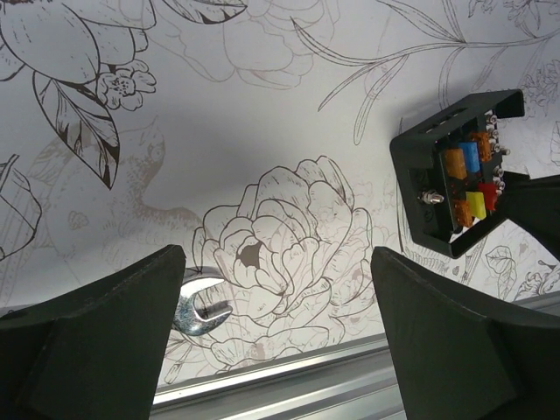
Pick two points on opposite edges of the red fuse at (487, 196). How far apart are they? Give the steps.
Actual size ≈ 1.7 cm
Endpoints: (487, 183), (487, 208)
Apparent size = 208 − 183 = 25 px
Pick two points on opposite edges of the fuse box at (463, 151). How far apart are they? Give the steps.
Actual size ≈ 9.2 cm
Endpoints: (452, 105), (483, 236)
Apparent size = √((483 − 452)² + (236 − 105)²) = 135 px
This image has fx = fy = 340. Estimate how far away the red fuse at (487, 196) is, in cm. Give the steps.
Depth = focal length × actual size ÷ apparent size = 340 × 1.7 ÷ 25 = 23.1 cm
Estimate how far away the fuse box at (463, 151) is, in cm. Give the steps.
Depth = focal length × actual size ÷ apparent size = 340 × 9.2 ÷ 135 = 23.2 cm
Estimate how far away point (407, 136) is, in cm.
21.4
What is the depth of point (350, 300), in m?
0.24
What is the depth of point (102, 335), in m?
0.08
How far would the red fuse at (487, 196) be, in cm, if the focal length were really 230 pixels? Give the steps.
Depth = focal length × actual size ÷ apparent size = 230 × 1.7 ÷ 25 = 15.6 cm
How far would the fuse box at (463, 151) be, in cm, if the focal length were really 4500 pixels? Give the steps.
Depth = focal length × actual size ÷ apparent size = 4500 × 9.2 ÷ 135 = 306.7 cm
